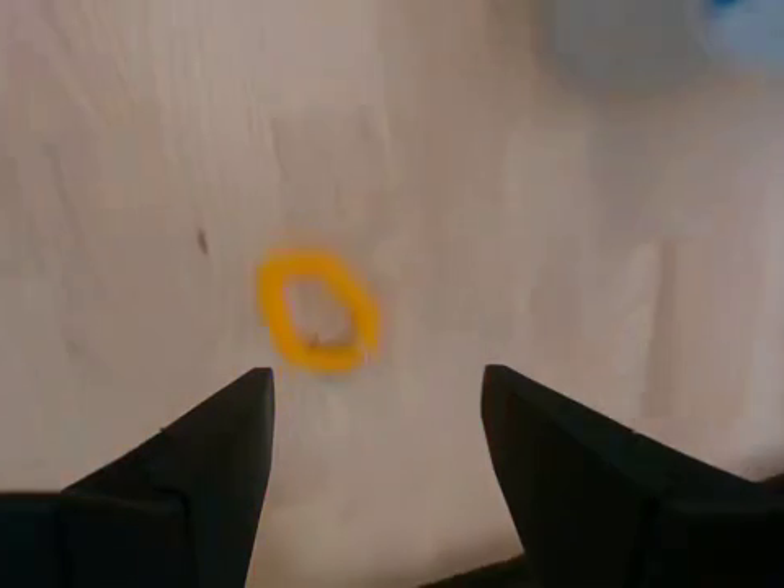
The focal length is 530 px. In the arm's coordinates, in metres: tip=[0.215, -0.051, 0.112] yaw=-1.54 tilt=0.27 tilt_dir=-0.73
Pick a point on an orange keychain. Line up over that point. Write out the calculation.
Orange keychain: at (317, 311)
Spot straight below the gripper: (299, 296)
Gap right in the image ≈ 0.008 m
Gap up in the image ≈ -0.006 m
Image right, in the arm's axes = (cos(yaw), sin(yaw)) = (cos(-1.54), sin(-1.54)) = (0.031, -1.000)
Image up, in the arm's axes = (-sin(yaw), cos(yaw)) = (1.000, 0.031)
Move = gap right · image right + gap up · image up = 0.008 · (0.031, -1.000) + (-0.006) · (1.000, 0.031) = (-0.006, -0.008) m
New position = tip + move = (0.215, -0.051) + (-0.006, -0.008) = (0.209, -0.059) m
Length of the move = √((-0.006)² + (-0.008)²) = 0.010 m
Lined up before the move (within 0.02 m)? 0.010 < 0.02, so yes
